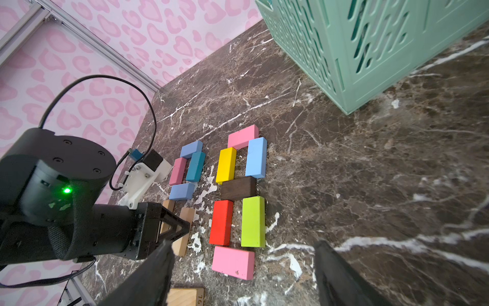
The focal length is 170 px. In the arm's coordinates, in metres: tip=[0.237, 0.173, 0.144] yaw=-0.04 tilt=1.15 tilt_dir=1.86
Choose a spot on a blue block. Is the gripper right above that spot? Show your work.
Blue block: pixel (190, 149)
Spot straight below the gripper: (316, 262)
Gap right in the image ~ -0.230 m
Gap up in the image ~ 0.217 m
Image right, in the arm's axes = (cos(yaw), sin(yaw)) = (cos(-0.04), sin(-0.04)) = (0.999, -0.040)
Image up, in the arm's axes = (-sin(yaw), cos(yaw)) = (0.040, 0.999)
Move = gap right * image right + gap up * image up = -0.230 * (0.999, -0.040) + 0.217 * (0.040, 0.999) = (-0.221, 0.226) m
New position = tip + move = (0.237, 0.173) + (-0.221, 0.226) = (0.016, 0.399) m
Length of the move = sqrt((-0.221)**2 + 0.226**2) = 0.316 m
Lined up (within 0.02 m)? 0.316 >= 0.02, so no
